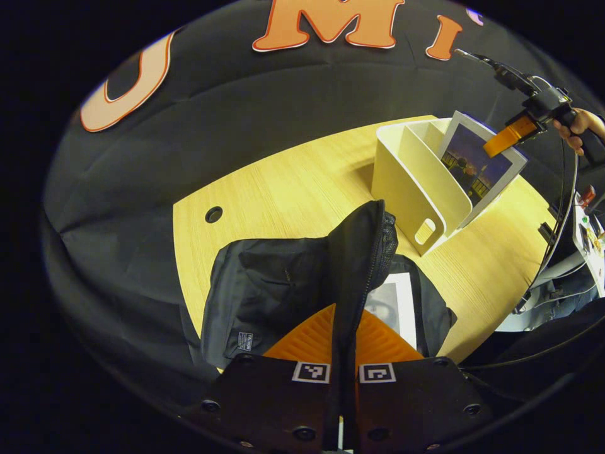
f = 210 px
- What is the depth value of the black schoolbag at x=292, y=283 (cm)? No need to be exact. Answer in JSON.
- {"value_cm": 34}
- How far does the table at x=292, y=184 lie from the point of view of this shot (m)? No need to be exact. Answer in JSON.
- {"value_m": 0.52}
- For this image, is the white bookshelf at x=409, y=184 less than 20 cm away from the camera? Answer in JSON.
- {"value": false}
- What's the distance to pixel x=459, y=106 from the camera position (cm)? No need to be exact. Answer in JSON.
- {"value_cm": 54}
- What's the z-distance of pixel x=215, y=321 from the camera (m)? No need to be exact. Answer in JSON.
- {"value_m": 0.30}
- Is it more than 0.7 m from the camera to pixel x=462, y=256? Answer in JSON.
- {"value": false}
